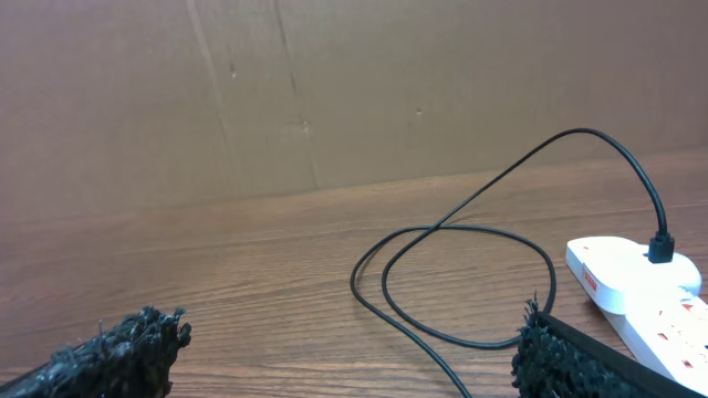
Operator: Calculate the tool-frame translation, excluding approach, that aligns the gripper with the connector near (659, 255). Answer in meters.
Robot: right by 0.231 / down by 0.080
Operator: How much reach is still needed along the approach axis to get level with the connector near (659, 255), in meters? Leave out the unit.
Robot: 0.154
